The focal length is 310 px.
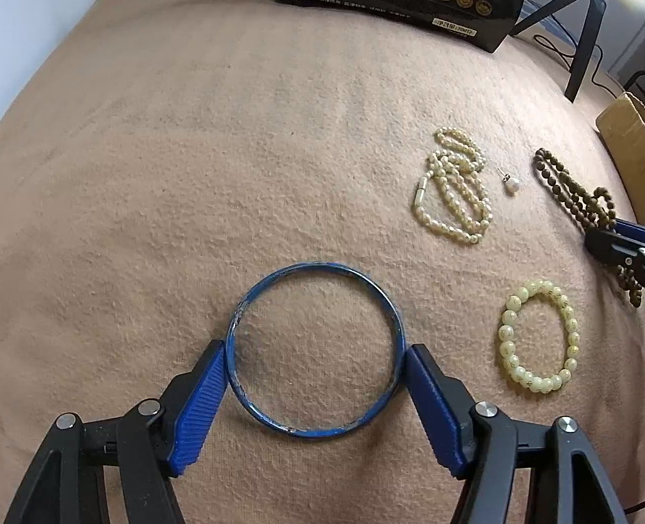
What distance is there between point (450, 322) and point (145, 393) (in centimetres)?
13.2

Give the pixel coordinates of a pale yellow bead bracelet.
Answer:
[539, 334]

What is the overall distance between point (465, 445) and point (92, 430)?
0.332 feet

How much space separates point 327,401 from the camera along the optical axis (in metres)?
0.11

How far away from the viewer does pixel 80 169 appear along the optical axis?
0.13 m

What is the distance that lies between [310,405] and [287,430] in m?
0.01

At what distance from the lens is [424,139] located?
15.8cm

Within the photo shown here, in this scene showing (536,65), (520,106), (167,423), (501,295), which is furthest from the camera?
(536,65)

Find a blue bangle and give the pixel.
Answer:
[313,272]

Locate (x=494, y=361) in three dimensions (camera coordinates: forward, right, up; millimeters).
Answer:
(120, 79, -45)

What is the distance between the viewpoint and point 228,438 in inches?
3.91

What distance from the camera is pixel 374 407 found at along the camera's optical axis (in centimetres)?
10.9

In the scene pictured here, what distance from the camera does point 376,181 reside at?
144mm

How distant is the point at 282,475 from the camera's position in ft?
0.32

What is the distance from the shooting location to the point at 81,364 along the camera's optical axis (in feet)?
0.33

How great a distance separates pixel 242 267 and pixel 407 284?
0.228 ft

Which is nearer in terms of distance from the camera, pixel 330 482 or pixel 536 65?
pixel 330 482

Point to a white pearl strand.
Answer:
(453, 194)

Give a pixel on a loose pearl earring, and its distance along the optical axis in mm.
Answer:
(512, 184), 152 mm

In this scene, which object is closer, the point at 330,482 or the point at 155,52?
the point at 330,482

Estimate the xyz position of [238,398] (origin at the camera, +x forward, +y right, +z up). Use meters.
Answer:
(0.104, -0.031, -0.051)
